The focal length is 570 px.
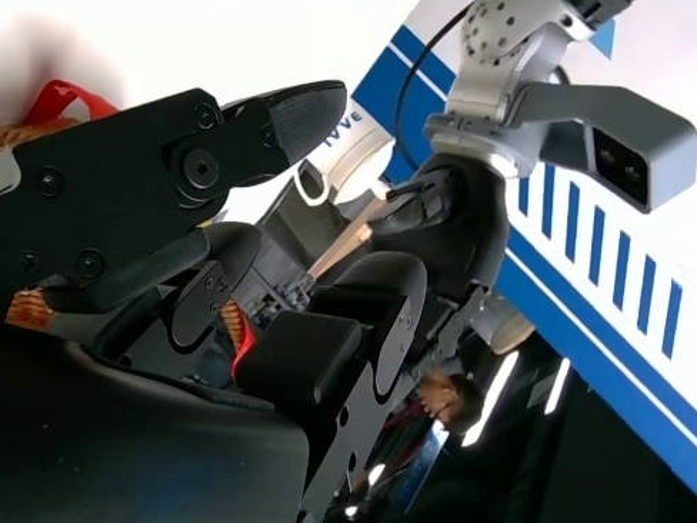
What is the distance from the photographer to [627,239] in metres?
1.04

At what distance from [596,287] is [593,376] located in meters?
0.19

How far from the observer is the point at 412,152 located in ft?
4.13

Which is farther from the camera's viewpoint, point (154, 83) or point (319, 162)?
point (319, 162)

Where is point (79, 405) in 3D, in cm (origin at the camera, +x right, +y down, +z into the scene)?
(-2.8, 1.5, 5.6)

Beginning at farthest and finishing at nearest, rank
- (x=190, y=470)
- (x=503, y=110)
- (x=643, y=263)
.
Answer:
(x=643, y=263) > (x=503, y=110) > (x=190, y=470)

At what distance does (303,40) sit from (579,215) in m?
0.74

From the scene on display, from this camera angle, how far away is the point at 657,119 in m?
0.30

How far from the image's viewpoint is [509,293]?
3.970ft

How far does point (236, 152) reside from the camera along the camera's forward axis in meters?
0.09

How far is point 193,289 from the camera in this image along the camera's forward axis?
131mm

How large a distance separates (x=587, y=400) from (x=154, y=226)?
12.302 ft

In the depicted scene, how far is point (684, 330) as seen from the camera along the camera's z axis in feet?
3.40

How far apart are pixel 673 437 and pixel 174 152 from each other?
4.090ft

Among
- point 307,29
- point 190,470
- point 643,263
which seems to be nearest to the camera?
point 190,470

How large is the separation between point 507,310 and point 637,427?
0.40 meters

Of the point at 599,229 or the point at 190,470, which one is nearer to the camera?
the point at 190,470

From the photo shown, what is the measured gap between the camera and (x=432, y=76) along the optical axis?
116.7 cm

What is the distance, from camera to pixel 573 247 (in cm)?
110.1

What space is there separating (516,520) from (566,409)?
831 mm

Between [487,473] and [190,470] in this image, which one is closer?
[190,470]

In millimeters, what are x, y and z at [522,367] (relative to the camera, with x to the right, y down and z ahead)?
(1245, 768, 4146)

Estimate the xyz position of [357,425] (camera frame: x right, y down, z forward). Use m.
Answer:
(0.002, 0.035, 0.120)
